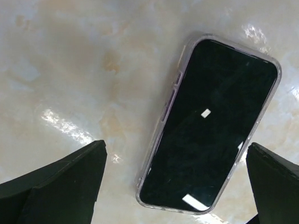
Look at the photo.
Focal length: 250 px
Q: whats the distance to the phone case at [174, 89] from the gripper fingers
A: 1.9 in.
